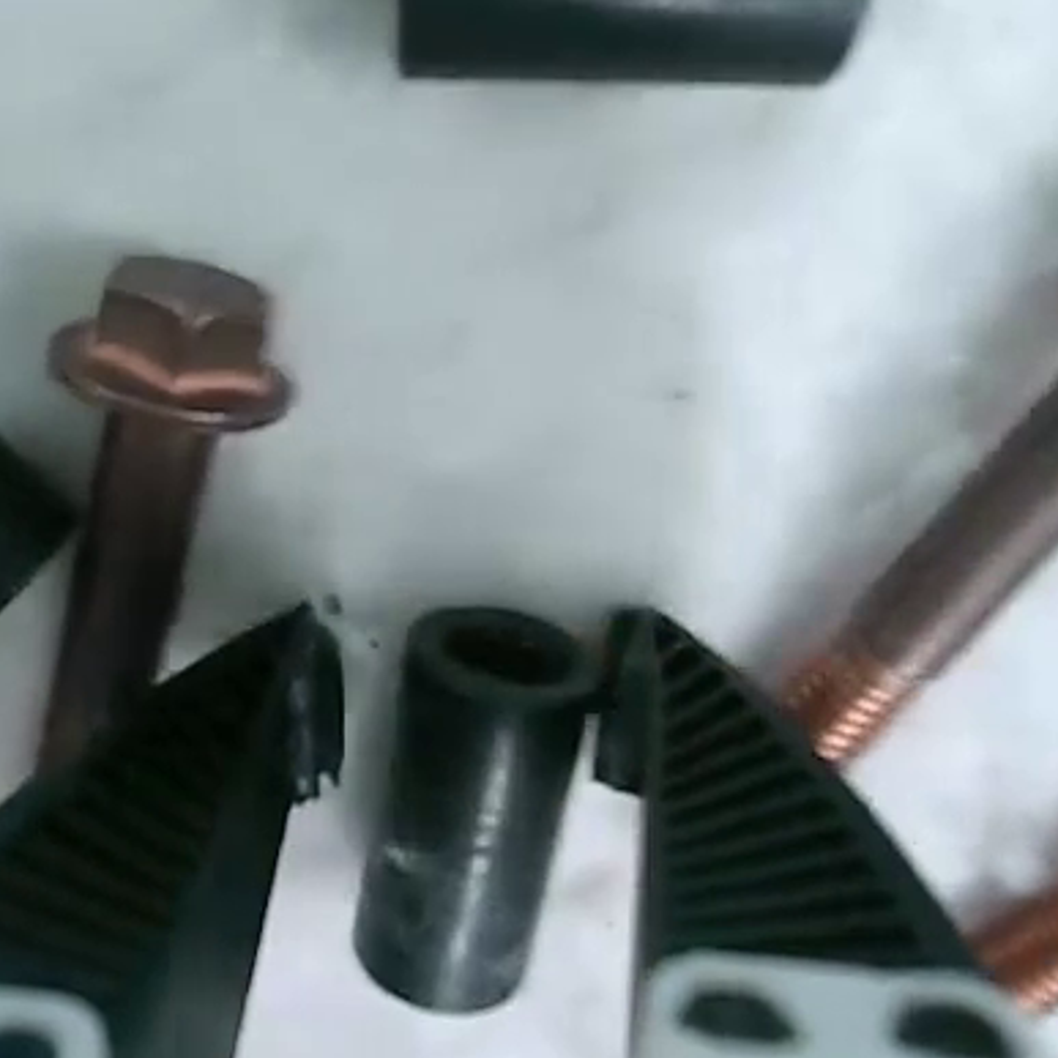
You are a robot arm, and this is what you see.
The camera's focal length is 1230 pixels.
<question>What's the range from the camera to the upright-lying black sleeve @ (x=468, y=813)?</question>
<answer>I'd estimate 0.119 m.</answer>
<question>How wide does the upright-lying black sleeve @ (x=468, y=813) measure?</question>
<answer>Just about 0.018 m.</answer>
